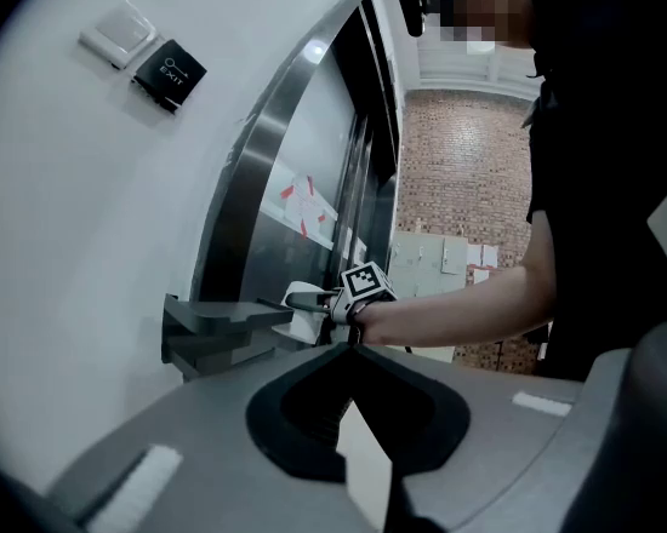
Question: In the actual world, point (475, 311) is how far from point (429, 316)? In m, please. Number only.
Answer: 0.058

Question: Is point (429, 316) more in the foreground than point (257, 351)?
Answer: yes

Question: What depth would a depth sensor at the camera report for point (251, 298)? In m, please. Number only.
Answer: 0.318

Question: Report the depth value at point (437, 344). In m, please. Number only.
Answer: 0.213

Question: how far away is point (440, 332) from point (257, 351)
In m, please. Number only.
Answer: 0.313

